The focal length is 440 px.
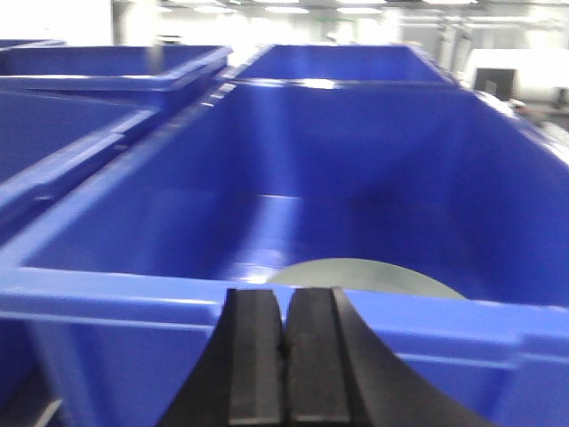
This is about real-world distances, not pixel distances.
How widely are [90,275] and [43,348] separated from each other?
0.057 m

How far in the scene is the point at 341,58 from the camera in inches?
38.21

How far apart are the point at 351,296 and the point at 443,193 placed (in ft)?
1.538

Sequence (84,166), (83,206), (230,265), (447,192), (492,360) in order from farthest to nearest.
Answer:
(447,192) → (230,265) → (84,166) → (83,206) → (492,360)

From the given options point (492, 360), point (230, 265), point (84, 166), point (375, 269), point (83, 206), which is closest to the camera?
point (492, 360)

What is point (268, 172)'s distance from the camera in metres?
0.646

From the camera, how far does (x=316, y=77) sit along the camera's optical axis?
39.57 inches

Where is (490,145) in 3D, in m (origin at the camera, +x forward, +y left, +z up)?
(0.487, -0.226, 0.058)

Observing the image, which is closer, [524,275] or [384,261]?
[524,275]

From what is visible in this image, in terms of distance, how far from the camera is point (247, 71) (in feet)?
2.465

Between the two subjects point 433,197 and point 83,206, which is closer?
point 83,206

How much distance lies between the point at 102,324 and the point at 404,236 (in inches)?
16.39

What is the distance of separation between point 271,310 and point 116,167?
9.74 inches

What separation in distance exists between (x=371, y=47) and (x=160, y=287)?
0.904m

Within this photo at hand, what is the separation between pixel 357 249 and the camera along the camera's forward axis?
51.7 cm

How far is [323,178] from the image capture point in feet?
2.096

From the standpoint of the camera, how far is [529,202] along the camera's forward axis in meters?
0.384

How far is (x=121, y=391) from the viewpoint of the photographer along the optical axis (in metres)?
0.242

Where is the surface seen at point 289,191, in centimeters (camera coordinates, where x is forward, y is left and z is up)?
(65.3, -0.7, 1.0)

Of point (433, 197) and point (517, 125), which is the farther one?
point (433, 197)

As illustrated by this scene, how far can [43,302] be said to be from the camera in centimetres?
19.6

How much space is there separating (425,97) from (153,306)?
0.493 m

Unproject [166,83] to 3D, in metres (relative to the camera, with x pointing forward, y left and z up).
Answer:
(0.509, 0.136, 0.133)
